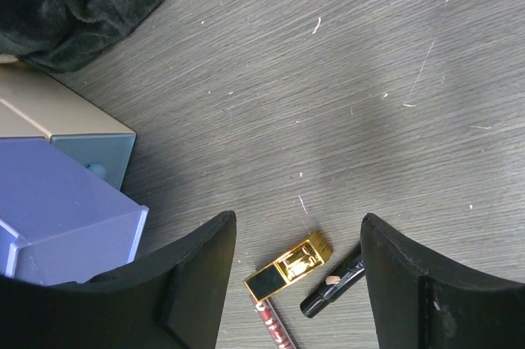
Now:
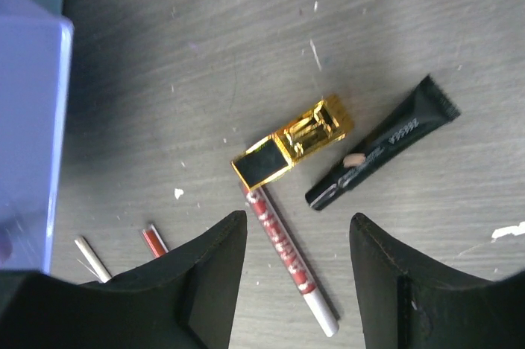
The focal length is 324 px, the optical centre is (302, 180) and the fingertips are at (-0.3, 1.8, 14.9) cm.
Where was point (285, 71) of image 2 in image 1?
[282, 214]
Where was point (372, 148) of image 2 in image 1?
[345, 271]
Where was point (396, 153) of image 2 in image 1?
[363, 274]
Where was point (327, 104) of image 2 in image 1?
[310, 240]
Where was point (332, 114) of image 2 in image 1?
[315, 248]
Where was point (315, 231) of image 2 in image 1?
[310, 333]
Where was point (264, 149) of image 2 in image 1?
[268, 272]
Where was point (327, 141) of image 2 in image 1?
[313, 267]
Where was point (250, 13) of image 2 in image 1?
[257, 176]
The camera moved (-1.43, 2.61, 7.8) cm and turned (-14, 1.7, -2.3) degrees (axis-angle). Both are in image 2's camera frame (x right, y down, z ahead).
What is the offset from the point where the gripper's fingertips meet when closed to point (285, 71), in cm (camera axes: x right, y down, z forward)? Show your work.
In image 1: (282, 214)
Lens distortion: small
Without the rotation = (282, 214) rotated by (14, -1.7, 2.3) degrees = (272, 133)
Disparity in y = 133 − 71 = 62 px
Pixels from centre = 133 − 180 = -47 px
Depth = (focal length × move down − pixels from centre × move ahead) ÷ disparity = (324 × 2.61 − (-47) × 7.8) ÷ 62 = (845.64 − (-366.6)) ÷ 62 = 1212.24 ÷ 62 = 19.6 cm
Right of the camera = (x − centre x) × depth ÷ focal length = (285 − 302) × 19.6 ÷ 324 = -1.0 cm
Down from the camera = (y − centre y) × depth ÷ focal length = (71 − 180) × 19.6 ÷ 324 = -6.6 cm
Offset = (right, down, depth) − fingertips = (-1.0, -6.6, 19.6) − (-0.3, 1.8, 14.9) = (-0.7, -8.4, 4.7) cm
Is that point where the fingertips would close? no
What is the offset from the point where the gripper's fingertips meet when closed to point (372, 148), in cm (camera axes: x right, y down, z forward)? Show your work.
In image 1: (345, 271)
Lens distortion: small
Without the rotation = (345, 271) rotated by (14, -1.7, 2.3) degrees = (332, 191)
Disparity in y = 191 − 148 = 43 px
Pixels from centre = 191 − 180 = 11 px
Depth = (focal length × move down − pixels from centre × move ahead) ÷ disparity = (324 × 2.61 − 11 × 7.8) ÷ 43 = (845.64 − 85.8) ÷ 43 = 759.84 ÷ 43 = 17.7 cm
Right of the camera = (x − centre x) × depth ÷ focal length = (372 − 302) × 17.7 ÷ 324 = 3.8 cm
Down from the camera = (y − centre y) × depth ÷ focal length = (148 − 180) × 17.7 ÷ 324 = -1.7 cm
Offset = (right, down, depth) − fingertips = (3.8, -1.7, 17.7) − (-0.3, 1.8, 14.9) = (4.1, -3.5, 2.8) cm
Is that point where the fingertips would close? no
